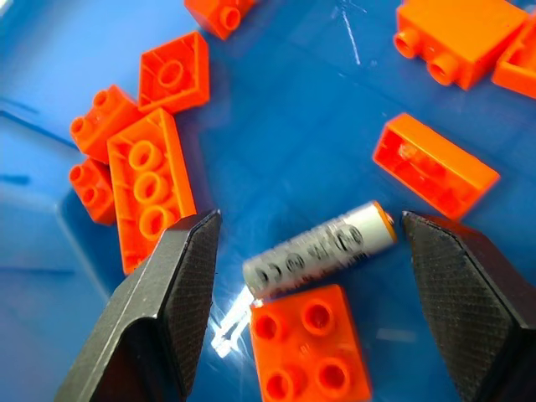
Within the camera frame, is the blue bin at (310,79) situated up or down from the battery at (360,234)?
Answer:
Up
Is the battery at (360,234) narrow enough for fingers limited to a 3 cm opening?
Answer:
Yes
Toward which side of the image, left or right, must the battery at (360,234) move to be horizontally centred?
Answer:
Left
